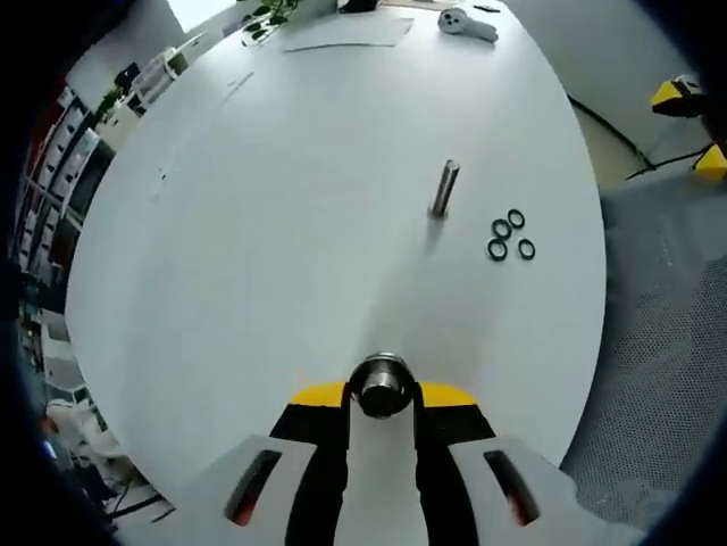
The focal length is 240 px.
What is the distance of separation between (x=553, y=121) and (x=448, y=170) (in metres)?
0.27

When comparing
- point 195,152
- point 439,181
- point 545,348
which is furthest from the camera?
point 195,152

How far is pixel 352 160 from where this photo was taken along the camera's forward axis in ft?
0.69

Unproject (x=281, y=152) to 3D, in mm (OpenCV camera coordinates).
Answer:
(-106, -133, 220)

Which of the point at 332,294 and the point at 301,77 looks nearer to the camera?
the point at 332,294

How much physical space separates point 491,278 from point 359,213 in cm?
12.0

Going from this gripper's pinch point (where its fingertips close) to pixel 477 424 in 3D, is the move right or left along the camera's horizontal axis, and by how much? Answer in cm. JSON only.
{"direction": "right", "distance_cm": 3.6}

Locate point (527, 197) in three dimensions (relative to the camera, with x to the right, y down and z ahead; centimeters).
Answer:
(14.4, -7.7, 19.3)

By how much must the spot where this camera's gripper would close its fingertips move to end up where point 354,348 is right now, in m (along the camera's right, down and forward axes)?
(-0.015, 0.002, 0.046)

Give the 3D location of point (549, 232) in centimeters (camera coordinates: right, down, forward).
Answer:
(16.0, -4.1, 18.3)

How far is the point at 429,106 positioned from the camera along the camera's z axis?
22.7 centimetres

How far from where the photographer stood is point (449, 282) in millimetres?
178

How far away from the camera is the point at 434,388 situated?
95mm

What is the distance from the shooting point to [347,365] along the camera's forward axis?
0.17m

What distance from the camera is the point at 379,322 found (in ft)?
0.57

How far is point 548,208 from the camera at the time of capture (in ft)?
0.62

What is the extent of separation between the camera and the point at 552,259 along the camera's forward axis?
0.18 metres

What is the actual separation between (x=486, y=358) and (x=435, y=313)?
2.14 inches

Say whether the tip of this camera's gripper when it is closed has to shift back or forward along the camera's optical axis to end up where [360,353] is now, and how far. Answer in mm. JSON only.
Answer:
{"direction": "forward", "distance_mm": 45}

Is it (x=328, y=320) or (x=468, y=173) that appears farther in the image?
(x=468, y=173)

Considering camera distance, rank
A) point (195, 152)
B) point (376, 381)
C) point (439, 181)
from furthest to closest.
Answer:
1. point (195, 152)
2. point (439, 181)
3. point (376, 381)

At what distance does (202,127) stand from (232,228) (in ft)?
0.82

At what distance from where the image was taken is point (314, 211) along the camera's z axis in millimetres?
199

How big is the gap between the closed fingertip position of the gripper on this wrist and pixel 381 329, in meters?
0.05

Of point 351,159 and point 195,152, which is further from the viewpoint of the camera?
point 195,152

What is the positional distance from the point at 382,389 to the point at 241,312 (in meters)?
0.14

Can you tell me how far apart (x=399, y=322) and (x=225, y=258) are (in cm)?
16.9
